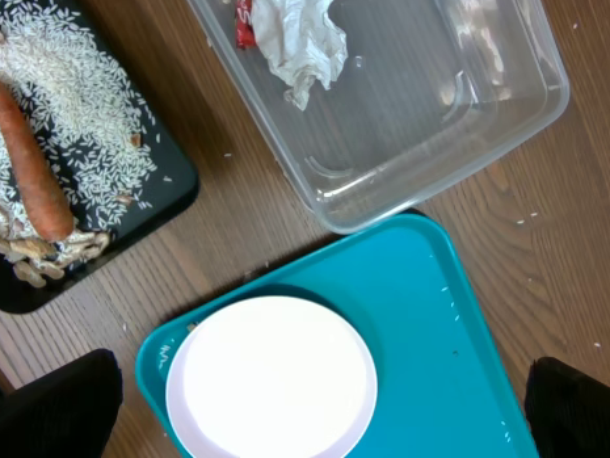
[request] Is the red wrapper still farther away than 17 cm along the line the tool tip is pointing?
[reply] Yes
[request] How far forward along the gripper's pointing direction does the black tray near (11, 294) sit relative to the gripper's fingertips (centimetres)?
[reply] The black tray: 20.5 cm.
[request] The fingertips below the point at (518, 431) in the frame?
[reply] No.
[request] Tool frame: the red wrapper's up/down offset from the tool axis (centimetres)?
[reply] 5.4 cm up.
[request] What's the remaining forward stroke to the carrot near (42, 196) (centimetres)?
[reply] Looks like 21.7 cm.
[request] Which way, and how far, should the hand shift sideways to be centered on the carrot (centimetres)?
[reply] 20.9 cm to the left to line up with the carrot.
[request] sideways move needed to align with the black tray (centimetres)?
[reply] Approximately 25.1 cm to the left.
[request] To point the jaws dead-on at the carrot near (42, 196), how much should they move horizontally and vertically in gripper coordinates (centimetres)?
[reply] To line the gripper up with the carrot near (42, 196) in its own frame, it should move 20.9 cm to the left and 4.7 cm down.
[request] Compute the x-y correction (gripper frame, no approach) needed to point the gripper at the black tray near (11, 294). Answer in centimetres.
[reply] Aligning the claw with the black tray near (11, 294) in the gripper's own frame takes 25.1 cm to the left and 12.7 cm down.
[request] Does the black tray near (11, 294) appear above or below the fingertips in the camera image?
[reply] The black tray near (11, 294) appears above the fingertips in the camera image.
